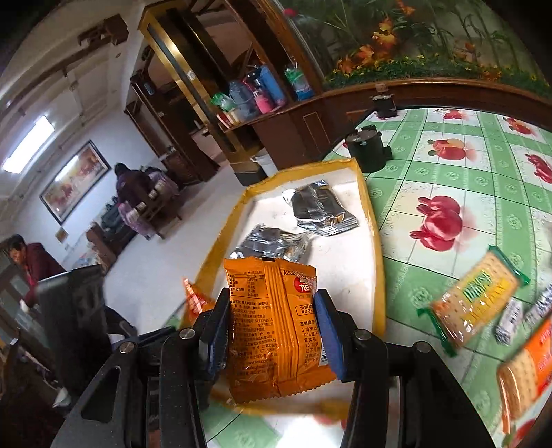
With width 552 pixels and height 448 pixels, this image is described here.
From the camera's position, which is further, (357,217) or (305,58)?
(305,58)

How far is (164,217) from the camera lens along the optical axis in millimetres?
2954

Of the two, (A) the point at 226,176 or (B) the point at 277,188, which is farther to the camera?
(A) the point at 226,176

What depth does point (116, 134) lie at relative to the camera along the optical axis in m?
3.332

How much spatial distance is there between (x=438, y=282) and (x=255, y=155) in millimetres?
2111

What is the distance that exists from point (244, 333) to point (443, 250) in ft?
0.656

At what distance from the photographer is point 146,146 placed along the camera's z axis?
383.1 centimetres

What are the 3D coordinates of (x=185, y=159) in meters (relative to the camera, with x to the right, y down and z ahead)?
(-1.564, -1.405, 3.384)

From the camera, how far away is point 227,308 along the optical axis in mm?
103

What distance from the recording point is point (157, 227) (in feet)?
9.377

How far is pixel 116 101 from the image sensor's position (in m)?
2.940

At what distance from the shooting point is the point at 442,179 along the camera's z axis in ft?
0.712

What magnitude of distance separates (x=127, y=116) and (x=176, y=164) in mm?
1924

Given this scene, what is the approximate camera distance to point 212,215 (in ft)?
7.957

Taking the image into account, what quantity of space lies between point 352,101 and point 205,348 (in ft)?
4.652

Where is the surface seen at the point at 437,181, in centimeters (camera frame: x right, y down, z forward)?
(22.8, -7.8, 22.1)

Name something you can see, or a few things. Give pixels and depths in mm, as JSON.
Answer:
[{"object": "black pot", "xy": [367, 148], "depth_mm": 278}, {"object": "green fruit-print cloth", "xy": [449, 179], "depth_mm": 210}]
